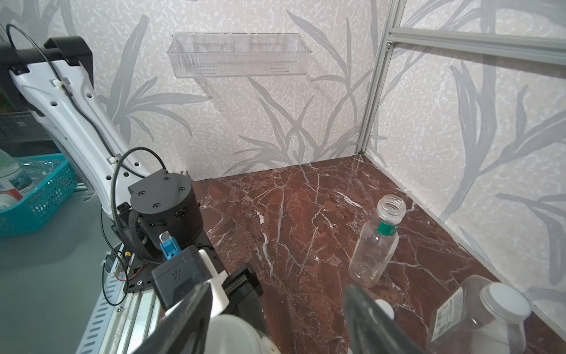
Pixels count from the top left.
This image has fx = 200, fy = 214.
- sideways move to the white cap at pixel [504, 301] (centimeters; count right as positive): 28.3
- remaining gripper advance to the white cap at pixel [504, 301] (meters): 0.098
